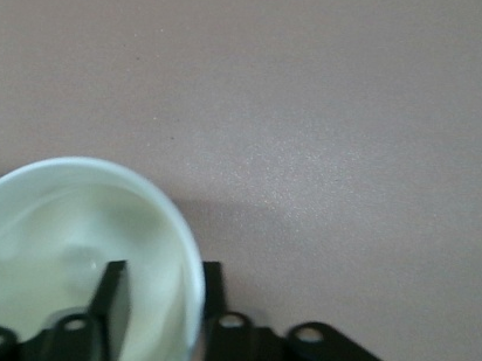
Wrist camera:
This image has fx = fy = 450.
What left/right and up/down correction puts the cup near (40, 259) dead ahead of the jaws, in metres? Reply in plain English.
Needs 0.049 m to the left and 0.003 m up to point at the cup near (40, 259).
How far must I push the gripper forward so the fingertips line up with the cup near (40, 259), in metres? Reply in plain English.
About 0.015 m along the axis.
